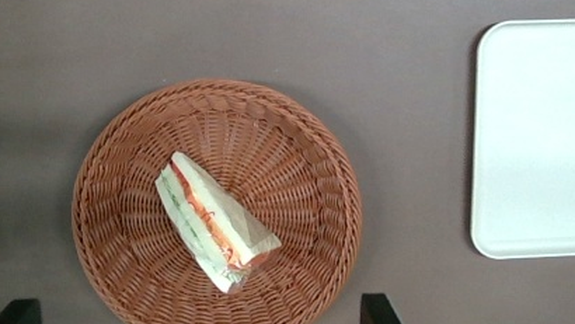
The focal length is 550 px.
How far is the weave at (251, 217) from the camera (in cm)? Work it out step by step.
Actual size ≈ 29.1 cm
Edge pixels: (72, 217), (361, 217)
Size in pixels = 361 - 72 = 289 px
Distance = focal length · actual size / size in pixels = 550 · 29.1 / 289 = 55.4 cm
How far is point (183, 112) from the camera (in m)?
0.57
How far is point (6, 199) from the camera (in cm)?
60.0
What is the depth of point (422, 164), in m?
0.60
